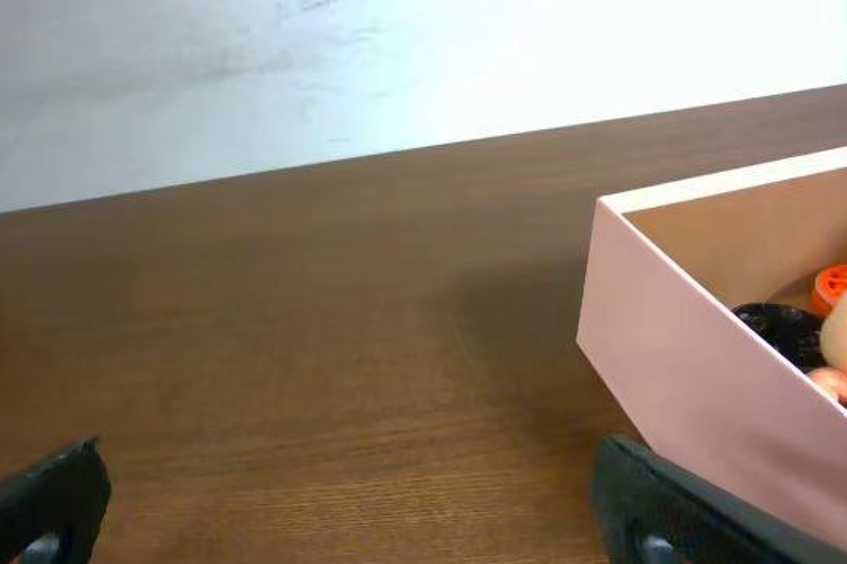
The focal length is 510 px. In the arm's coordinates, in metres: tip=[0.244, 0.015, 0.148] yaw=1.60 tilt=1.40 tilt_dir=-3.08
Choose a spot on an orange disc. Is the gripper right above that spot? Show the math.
Orange disc: at (828, 281)
Where the gripper would land: below the picture
Gap right in the picture ≈ 0.263 m
Gap up in the picture ≈ 0.185 m
Picture right, in the arm's axes = (cos(yaw), sin(yaw)) = (cos(1.60), sin(1.60)) = (-0.029, 1.000)
Picture up, in the arm's axes = (-sin(yaw), cos(yaw)) = (-1.000, -0.029)
Move = gap right × picture right + gap up × picture up = 0.263 × (-0.029, 1.000) + 0.185 × (-1.000, -0.029) = (-0.193, 0.258) m
Goal = tip + move = (0.244, 0.015) + (-0.193, 0.258) = (0.051, 0.273) m
Length of the move = √((-0.193)² + 0.258²) = 0.322 m
Lined up (within 0.02 m)? 0.322 ≥ 0.02, so no
